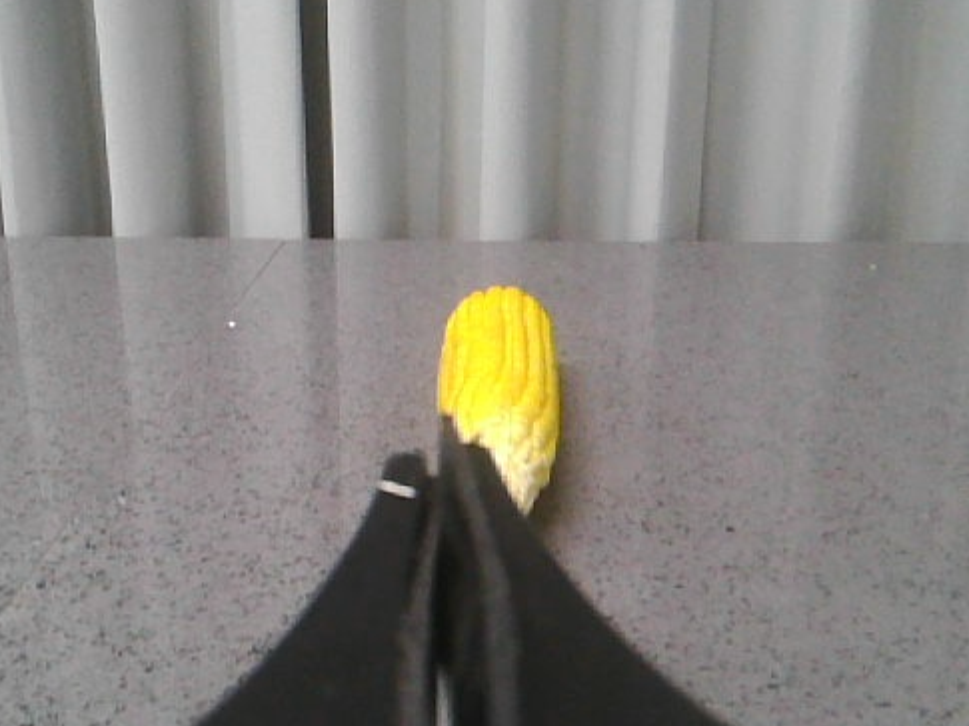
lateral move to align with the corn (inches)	1.0 right
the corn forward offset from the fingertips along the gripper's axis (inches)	9.1
